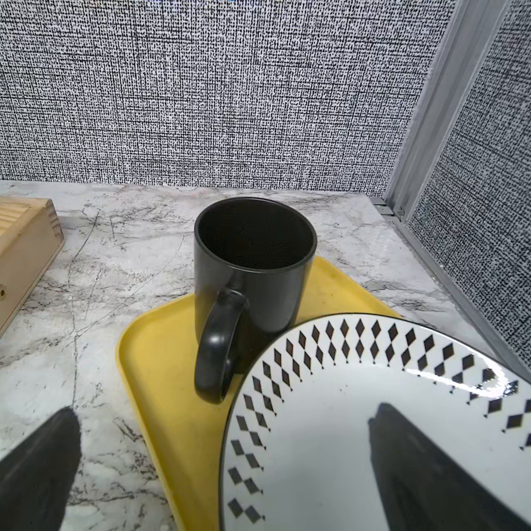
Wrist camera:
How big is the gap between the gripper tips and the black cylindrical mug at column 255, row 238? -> 0.156 meters
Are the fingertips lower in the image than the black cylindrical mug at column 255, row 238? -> yes
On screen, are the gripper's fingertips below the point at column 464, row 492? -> no
